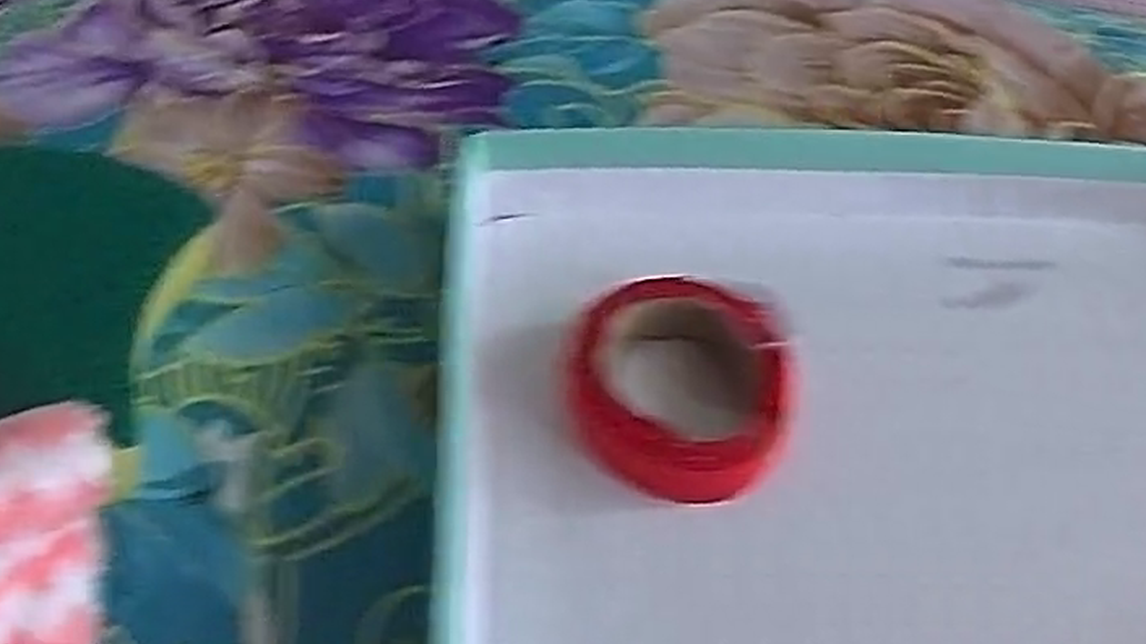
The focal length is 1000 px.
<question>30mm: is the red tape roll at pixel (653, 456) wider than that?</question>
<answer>yes</answer>
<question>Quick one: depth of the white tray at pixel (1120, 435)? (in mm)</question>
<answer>The distance from the camera to the white tray at pixel (1120, 435) is 226mm.</answer>
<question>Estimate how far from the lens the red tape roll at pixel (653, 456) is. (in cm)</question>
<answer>From the lens, the red tape roll at pixel (653, 456) is about 21.8cm away.</answer>
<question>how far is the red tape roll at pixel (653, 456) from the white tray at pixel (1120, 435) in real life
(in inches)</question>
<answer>The white tray at pixel (1120, 435) and the red tape roll at pixel (653, 456) are 5.3in apart.</answer>
